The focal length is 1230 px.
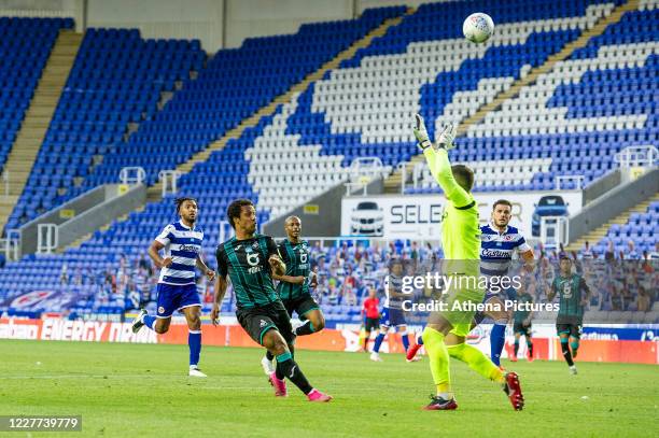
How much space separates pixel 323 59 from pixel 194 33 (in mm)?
7693

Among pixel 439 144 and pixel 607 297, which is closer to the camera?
pixel 439 144

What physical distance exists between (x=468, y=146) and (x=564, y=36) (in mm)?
5858

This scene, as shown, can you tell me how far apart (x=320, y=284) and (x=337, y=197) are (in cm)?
624

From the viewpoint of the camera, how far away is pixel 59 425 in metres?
9.69

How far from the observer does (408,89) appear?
44000 millimetres

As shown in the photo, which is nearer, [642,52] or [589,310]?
[589,310]

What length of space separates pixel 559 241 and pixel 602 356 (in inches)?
241

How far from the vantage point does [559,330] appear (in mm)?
21562

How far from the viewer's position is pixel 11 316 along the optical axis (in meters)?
37.5

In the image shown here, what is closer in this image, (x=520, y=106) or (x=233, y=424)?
(x=233, y=424)

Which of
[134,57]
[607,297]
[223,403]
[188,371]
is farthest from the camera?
[134,57]

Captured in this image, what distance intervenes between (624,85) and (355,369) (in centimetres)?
2130

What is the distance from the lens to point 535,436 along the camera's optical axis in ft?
31.9

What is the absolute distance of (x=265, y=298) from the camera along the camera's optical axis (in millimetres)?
12734

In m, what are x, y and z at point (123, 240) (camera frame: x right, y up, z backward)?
(-7.19, -0.75, -42.78)

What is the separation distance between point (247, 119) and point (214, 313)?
112 ft

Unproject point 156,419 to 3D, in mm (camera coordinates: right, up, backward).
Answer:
(-1467, -1700, -10422)

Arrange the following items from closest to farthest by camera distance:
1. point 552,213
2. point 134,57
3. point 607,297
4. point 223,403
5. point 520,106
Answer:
point 223,403, point 607,297, point 552,213, point 520,106, point 134,57

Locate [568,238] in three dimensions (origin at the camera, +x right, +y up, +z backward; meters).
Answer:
(6.28, -0.51, -32.31)

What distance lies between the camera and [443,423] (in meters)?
10.6

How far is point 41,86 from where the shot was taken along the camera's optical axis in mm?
50906

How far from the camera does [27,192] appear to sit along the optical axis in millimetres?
46625
